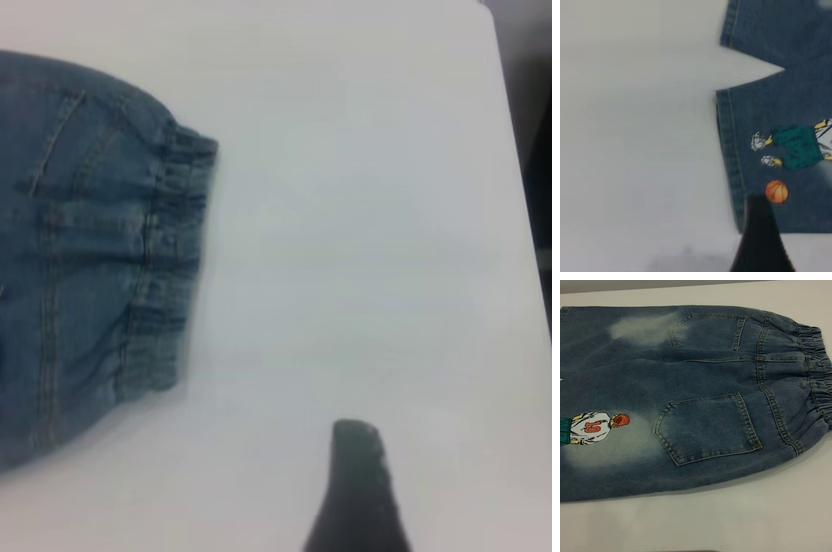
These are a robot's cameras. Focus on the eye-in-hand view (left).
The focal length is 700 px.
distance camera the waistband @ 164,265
roughly 52.4cm
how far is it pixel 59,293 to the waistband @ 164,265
roughly 7.8cm
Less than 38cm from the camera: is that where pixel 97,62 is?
nope
